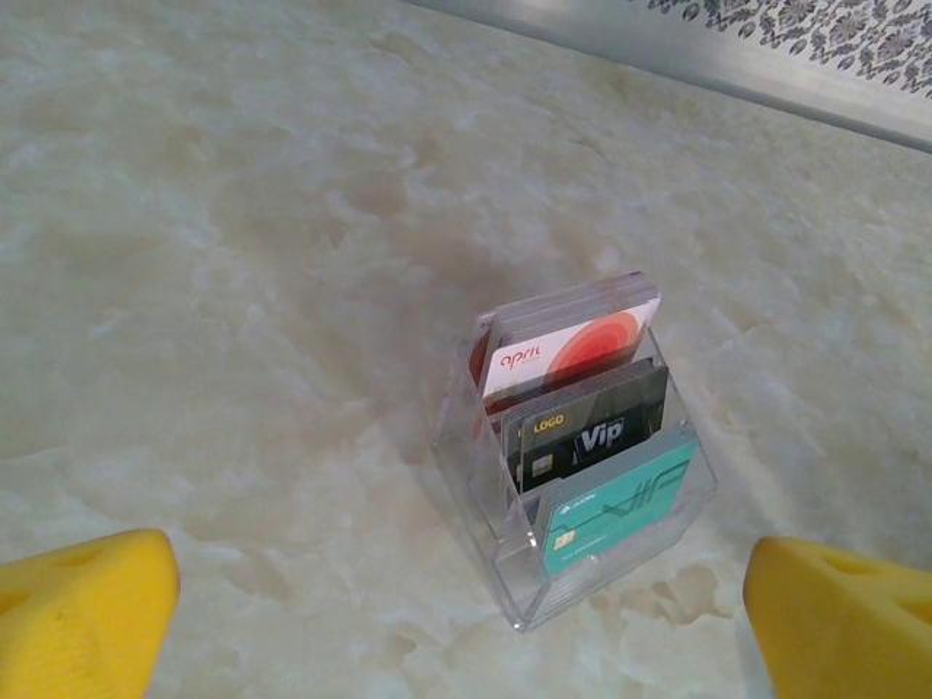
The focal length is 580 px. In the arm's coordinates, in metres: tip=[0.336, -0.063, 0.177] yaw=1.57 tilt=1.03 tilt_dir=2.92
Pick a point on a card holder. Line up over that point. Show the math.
Card holder: at (532, 589)
Spot straight below the gripper: (321, 637)
Offset right in the picture: about 0.086 m
Offset up in the picture: about 0.020 m
Picture right, in the arm's axes = (cos(yaw), sin(yaw)) = (cos(1.57), sin(1.57)) = (0.001, 1.000)
Picture up, in the arm's axes = (-sin(yaw), cos(yaw)) = (-1.000, 0.001)
Move = offset right * picture right + offset up * picture up = 0.086 * (0.001, 1.000) + 0.020 * (-1.000, 0.001) = (-0.020, 0.086) m
New position = tip + move = (0.336, -0.063) + (-0.020, 0.086) = (0.316, 0.023) m
Distance to move = sqrt((-0.020)^2 + 0.086^2) = 0.088 m
Lined up before moving (within 0.02 m)? 0.088 >= 0.02, so no
